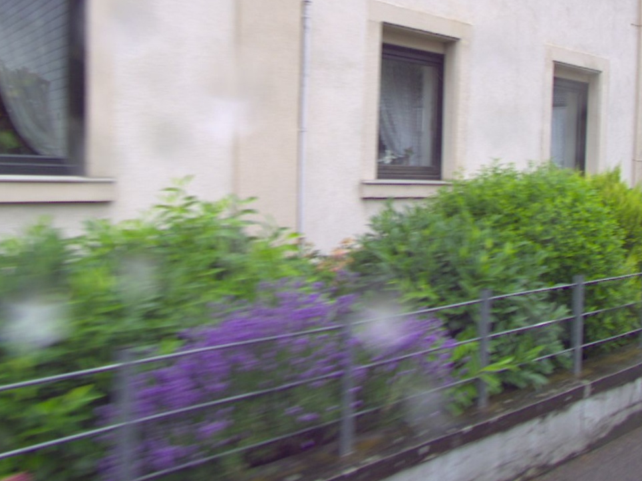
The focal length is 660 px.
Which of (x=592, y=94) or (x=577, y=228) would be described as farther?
(x=592, y=94)

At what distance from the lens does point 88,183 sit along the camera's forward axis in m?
4.21

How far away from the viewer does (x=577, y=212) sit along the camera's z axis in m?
4.37

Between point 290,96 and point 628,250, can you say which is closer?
point 628,250

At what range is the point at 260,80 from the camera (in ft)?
16.4

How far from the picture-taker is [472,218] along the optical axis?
4619mm

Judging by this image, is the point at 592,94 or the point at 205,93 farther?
the point at 592,94

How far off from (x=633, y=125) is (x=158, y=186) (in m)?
6.77

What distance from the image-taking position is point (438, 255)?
3.86 meters

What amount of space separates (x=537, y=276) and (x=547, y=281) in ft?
1.01

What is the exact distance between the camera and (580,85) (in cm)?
820

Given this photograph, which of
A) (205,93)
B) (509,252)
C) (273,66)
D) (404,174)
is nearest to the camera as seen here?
(509,252)

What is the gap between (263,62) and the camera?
4.94 m

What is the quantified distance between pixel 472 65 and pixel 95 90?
387 centimetres

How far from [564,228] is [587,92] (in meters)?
4.77

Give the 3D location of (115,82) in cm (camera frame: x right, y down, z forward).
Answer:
(-137, -102, 432)

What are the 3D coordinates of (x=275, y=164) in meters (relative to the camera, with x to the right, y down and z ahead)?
(-0.36, -0.58, 5.16)

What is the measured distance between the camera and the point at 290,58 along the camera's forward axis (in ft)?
16.9

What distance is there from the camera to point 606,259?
4.44m

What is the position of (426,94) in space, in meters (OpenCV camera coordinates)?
(1.11, -1.48, 6.89)

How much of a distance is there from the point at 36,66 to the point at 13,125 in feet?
1.45

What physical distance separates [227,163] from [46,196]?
137cm

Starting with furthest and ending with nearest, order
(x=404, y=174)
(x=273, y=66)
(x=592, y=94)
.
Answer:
(x=592, y=94) > (x=404, y=174) > (x=273, y=66)
